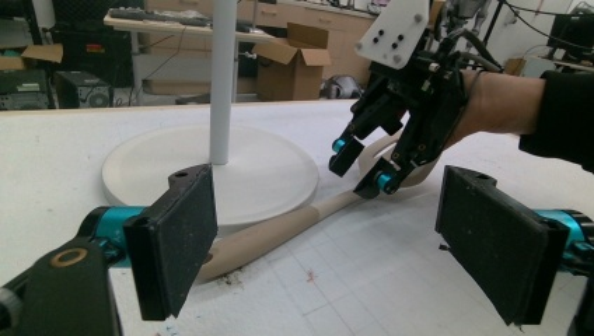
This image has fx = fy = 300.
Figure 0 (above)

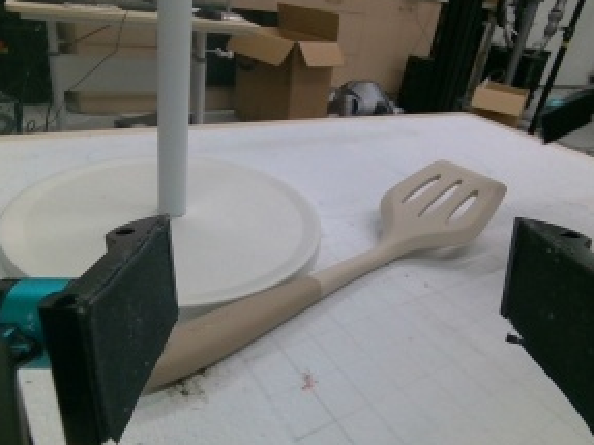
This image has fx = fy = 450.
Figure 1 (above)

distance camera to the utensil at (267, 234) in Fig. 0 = 0.22 m
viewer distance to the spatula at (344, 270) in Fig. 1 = 0.28 m
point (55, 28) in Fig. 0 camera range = 2.13 m
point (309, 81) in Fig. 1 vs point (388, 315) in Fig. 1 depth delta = 2.02 m
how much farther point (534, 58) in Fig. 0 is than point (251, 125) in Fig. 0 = 3.02 m
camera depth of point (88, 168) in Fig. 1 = 0.35 m
